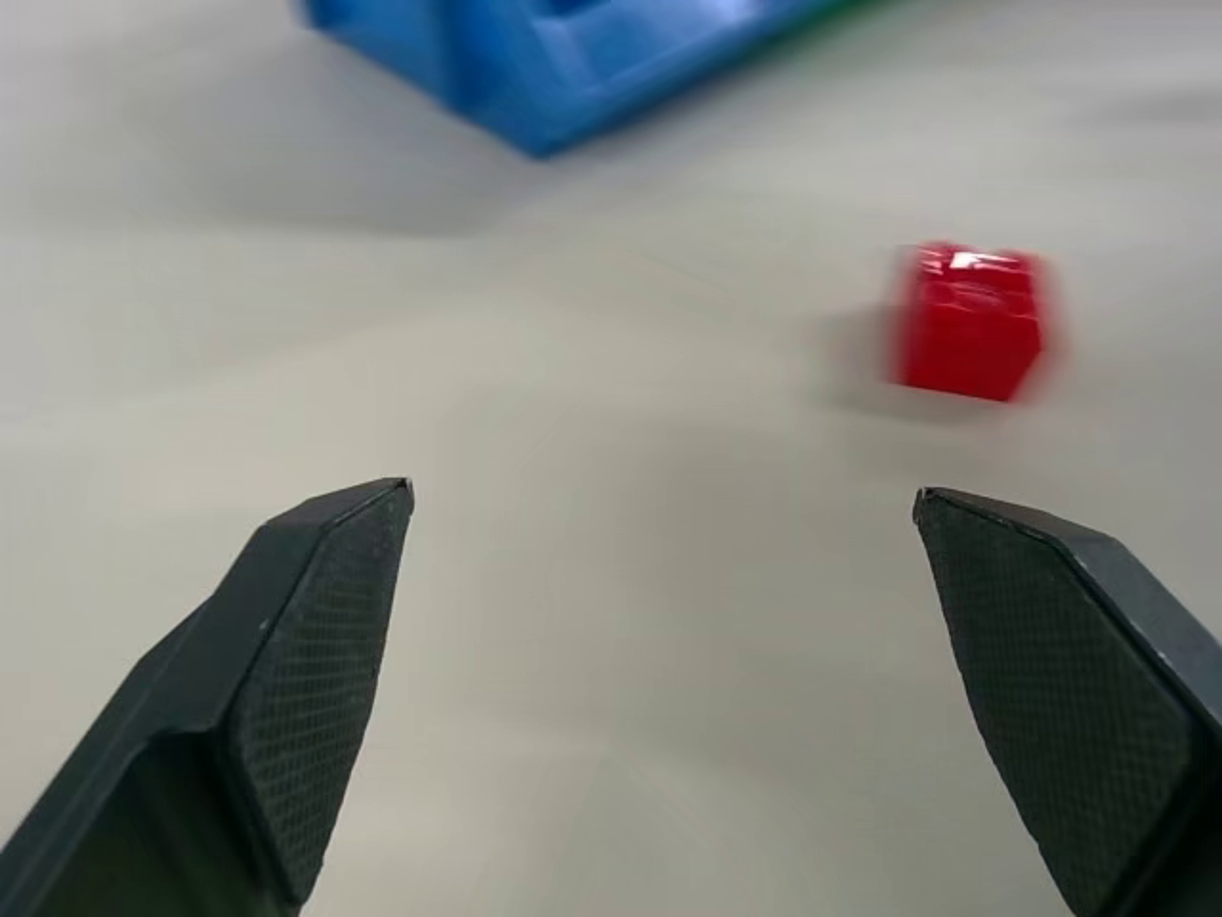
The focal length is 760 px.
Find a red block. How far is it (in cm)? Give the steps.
Position in the image: (974, 306)
Endpoints: (901, 312), (1044, 332)
Span in the image = √((1044 − 901)² + (332 − 312)²) = 144 px
Physical span ≈ 3.0 cm
Distance from the camera = focal length × physical span ÷ span in the image = 760 × 3.0 ÷ 144 = 15.8 cm
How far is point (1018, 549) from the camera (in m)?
0.079
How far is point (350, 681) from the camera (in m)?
0.078
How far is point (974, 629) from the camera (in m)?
0.087
